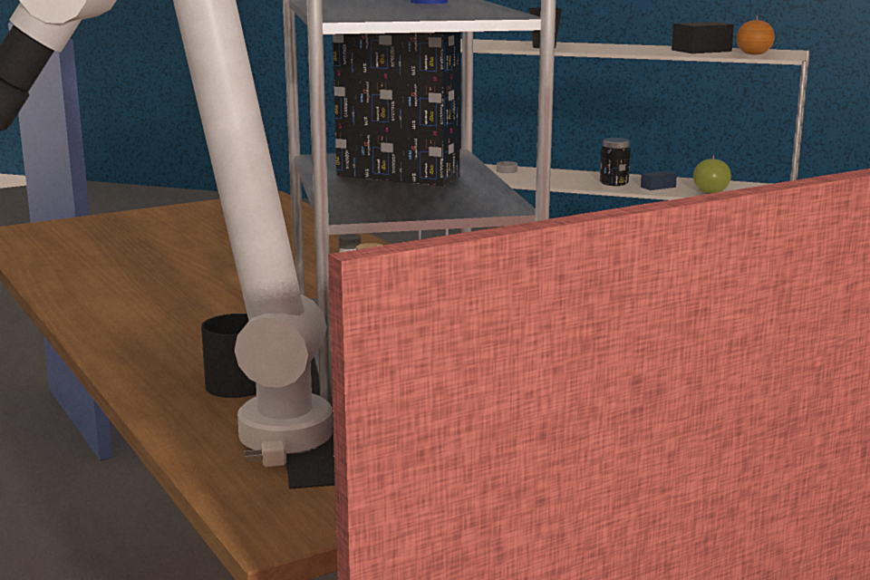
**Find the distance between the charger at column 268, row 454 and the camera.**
1.24m.

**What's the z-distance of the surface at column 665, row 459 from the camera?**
0.95m.

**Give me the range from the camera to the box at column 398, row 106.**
1.48m.

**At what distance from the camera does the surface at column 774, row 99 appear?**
4.49m.

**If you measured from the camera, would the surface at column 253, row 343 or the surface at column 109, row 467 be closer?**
The surface at column 253, row 343.

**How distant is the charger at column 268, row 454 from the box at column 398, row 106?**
0.50m.

